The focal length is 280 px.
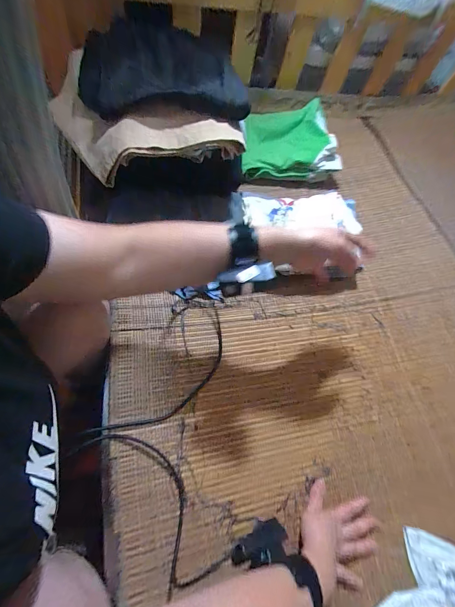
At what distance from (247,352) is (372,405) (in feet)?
0.80

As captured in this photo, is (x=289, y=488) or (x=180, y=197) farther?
(x=180, y=197)

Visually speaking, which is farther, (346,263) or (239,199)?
(239,199)

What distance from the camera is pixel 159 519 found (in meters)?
0.38

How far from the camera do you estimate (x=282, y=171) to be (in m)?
0.68

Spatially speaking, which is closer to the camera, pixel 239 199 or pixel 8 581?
pixel 8 581

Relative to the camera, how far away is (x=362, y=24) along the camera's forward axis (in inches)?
26.87

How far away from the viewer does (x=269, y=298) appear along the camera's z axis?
0.57 meters

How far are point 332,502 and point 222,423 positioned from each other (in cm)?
20.4

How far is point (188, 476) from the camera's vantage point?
1.364 ft

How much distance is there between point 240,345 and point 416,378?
338 millimetres

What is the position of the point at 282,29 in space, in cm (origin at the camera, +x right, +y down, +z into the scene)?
(13.7, -67.5, 70.1)

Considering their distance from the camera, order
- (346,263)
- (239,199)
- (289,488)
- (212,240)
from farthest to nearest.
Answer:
(239,199) > (289,488) > (346,263) > (212,240)

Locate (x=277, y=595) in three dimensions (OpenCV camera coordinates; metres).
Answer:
(0.047, 0.277, 0.270)

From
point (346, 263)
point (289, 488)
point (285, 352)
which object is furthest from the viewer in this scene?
point (285, 352)

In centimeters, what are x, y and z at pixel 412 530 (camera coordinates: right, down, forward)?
(28.6, 35.0, 43.8)

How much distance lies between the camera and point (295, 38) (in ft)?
2.37

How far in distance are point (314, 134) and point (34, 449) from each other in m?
0.80

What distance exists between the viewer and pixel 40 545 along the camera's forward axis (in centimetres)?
24.1

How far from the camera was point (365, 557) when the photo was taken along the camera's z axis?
41.7cm

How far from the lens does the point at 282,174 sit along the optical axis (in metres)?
0.69

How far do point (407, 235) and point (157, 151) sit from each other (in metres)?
0.58

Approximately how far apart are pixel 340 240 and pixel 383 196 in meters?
0.48
